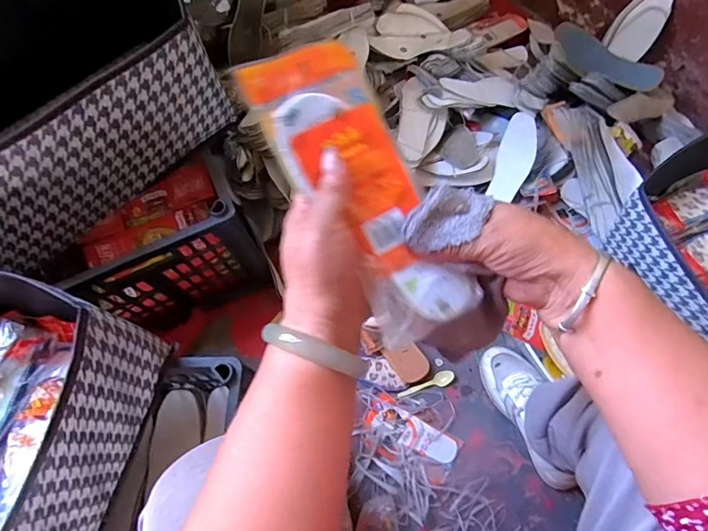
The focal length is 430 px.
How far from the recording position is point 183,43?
57.0 cm

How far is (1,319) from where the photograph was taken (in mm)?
550

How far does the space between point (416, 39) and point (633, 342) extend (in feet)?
2.817

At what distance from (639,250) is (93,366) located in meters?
0.664

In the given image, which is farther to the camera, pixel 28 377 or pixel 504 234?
pixel 28 377

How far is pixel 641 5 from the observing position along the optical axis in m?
0.902

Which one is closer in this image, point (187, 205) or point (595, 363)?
point (595, 363)

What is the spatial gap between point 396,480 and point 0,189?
2.229ft

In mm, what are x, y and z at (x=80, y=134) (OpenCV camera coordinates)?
(-332, -160, 549)

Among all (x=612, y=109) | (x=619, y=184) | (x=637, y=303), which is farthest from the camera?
(x=612, y=109)

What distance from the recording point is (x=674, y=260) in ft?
1.704

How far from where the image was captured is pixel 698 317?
502 mm

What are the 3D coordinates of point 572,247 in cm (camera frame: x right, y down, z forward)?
(14.5, -1.2, 28.0)

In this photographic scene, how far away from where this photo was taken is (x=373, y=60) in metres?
0.884

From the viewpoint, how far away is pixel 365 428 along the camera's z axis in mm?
749

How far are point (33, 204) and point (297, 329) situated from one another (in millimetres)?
476

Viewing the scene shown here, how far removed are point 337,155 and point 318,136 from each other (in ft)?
0.061

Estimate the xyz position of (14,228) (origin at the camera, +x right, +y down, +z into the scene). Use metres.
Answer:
(-0.425, -0.047, 0.570)

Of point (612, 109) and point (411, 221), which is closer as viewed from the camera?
point (411, 221)

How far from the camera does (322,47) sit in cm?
30.8

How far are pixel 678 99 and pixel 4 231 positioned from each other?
1.322 metres

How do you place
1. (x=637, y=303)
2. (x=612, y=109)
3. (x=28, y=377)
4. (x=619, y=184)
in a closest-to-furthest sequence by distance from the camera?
(x=637, y=303), (x=28, y=377), (x=619, y=184), (x=612, y=109)

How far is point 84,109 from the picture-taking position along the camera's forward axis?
53.6cm
